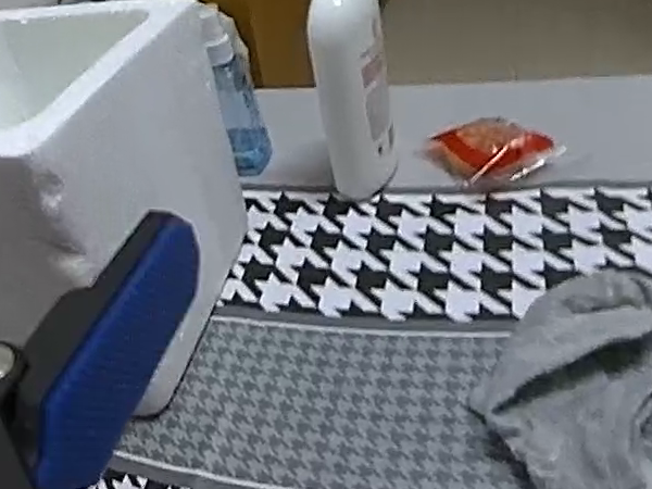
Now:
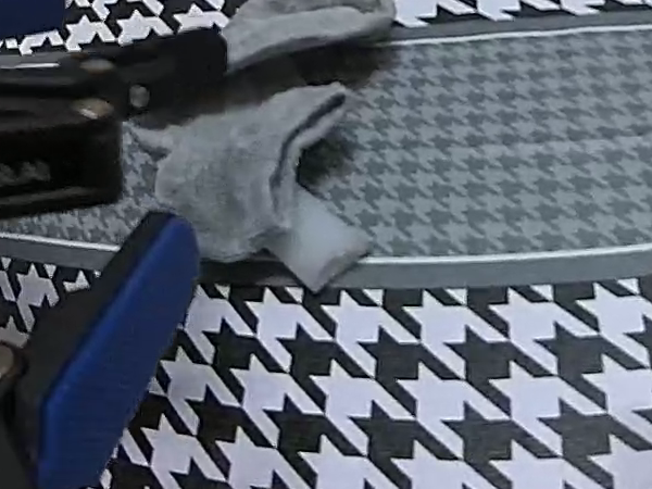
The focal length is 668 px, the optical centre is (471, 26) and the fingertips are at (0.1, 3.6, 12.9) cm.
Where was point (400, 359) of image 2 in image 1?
out of view
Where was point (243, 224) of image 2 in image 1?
[606, 484]
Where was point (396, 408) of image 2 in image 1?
out of view
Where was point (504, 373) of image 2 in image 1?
out of view
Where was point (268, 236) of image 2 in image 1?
out of view
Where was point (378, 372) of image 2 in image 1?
out of view
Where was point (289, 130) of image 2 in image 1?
[631, 415]
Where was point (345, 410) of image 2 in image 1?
out of view
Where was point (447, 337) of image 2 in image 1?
out of view
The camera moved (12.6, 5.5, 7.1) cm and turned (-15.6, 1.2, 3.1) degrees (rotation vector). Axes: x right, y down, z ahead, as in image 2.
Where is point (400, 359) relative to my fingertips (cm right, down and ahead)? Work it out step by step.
Match in image 1: out of view, so can't triangulate
Depth by eye ≈ 16.6 cm
Right of the camera ≈ -2.0 cm
Down from the camera ≈ 9.1 cm
Offset = (right, down, depth) - fingertips = (-2.0, 9.1, 16.6) - (0.1, 3.6, 12.9) = (-2.1, 5.5, 3.7) cm
Is that point where the fingertips would close? no
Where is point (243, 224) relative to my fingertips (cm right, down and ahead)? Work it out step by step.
Match in image 1: (606, 484)
Lens distortion: too large to triangulate
Depth by eye ≈ 18.7 cm
Right of the camera ≈ -6.9 cm
Down from the camera ≈ 6.0 cm
Offset = (right, down, depth) - fingertips = (-6.9, 6.0, 18.7) - (0.1, 3.6, 12.9) = (-7.0, 2.4, 5.8) cm
Is that point where the fingertips would close? no
